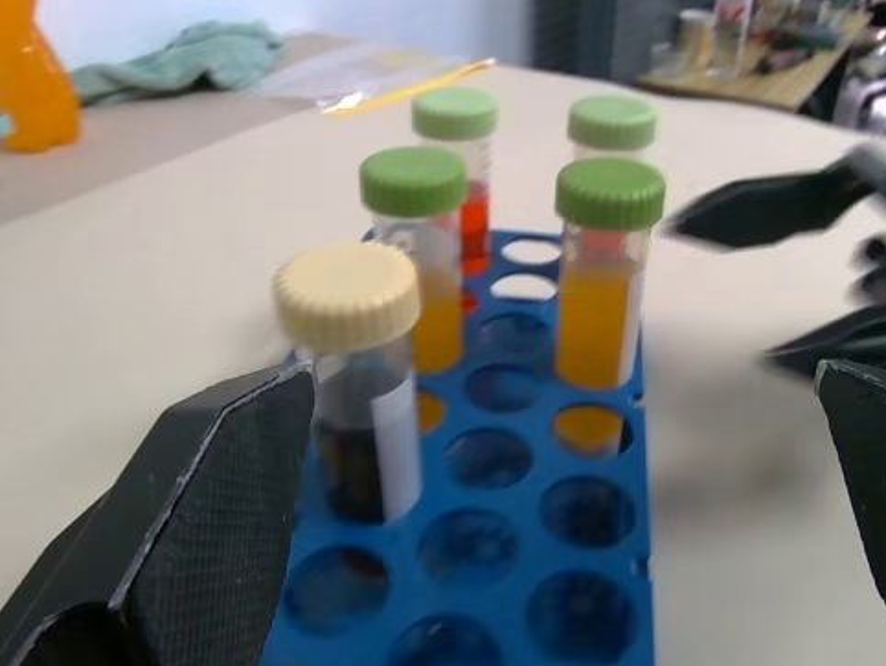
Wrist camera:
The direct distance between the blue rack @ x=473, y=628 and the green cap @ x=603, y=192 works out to 12.5 centimetres.
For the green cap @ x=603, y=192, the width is 3.2 centimetres.
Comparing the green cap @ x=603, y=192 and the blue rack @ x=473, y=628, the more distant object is the green cap.
